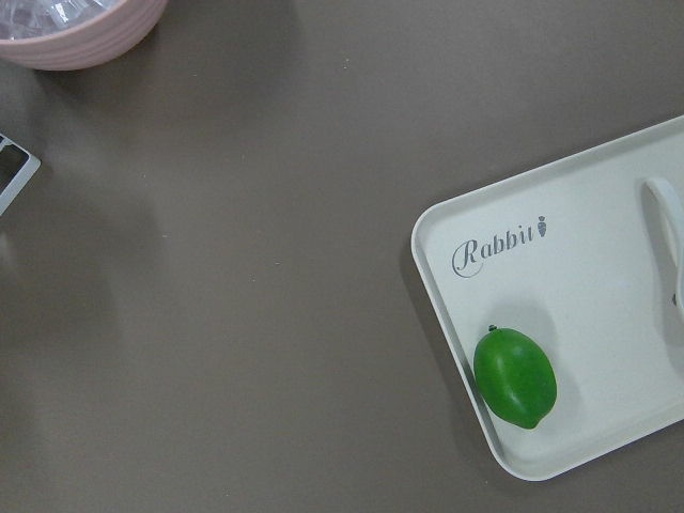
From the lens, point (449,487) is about 37.2 cm away.
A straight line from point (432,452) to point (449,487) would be 2.8 cm long.
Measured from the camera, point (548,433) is 38.1 cm away.
